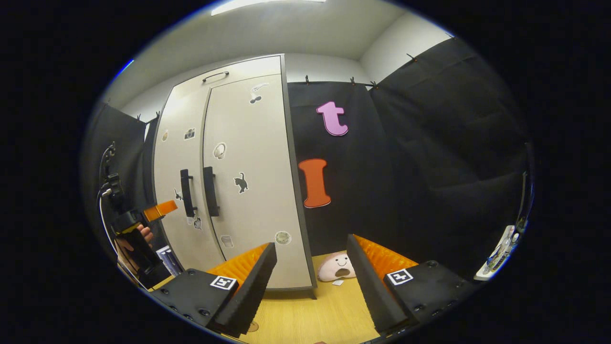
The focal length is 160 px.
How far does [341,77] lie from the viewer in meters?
1.244

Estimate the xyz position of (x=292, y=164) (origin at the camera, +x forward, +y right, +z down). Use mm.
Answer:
(396, -34, -34)

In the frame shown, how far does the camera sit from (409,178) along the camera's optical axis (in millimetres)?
879

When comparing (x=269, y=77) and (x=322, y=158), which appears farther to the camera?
(x=322, y=158)

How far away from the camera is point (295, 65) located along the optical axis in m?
1.167

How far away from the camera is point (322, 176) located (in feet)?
3.123

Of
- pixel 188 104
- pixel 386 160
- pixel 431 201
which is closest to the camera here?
pixel 188 104

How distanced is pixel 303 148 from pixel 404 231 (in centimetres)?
102.0

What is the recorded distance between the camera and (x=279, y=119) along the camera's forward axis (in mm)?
398

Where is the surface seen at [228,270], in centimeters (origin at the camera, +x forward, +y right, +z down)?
(8.2, -5.7, 7.9)

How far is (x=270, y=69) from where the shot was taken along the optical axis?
0.407 meters

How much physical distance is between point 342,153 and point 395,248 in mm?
998

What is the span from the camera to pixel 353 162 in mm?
978

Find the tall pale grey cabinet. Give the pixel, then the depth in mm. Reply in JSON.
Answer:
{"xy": [238, 191], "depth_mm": 371}

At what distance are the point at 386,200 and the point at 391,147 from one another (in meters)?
0.451

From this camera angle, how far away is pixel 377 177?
997 millimetres

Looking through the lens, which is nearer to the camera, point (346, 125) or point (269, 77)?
point (269, 77)

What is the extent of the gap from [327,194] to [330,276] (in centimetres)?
56.2
